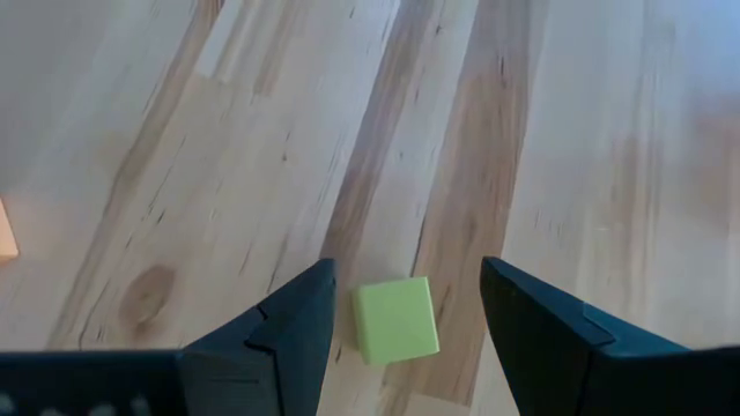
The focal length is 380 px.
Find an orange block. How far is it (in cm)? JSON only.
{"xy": [8, 249], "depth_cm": 15.5}
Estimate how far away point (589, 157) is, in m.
0.215
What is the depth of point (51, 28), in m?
0.180
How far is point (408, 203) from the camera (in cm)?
19.1
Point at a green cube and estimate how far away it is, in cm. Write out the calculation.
Pixel: (394, 311)
Endpoints: (388, 282), (402, 359)
Size in the image = √((402 - 388)² + (359 - 282)²) = 78 px
True size ≈ 3.0 cm
Distance = focal length · true size / size in the image = 380 · 3.0 / 78 = 14.6 cm
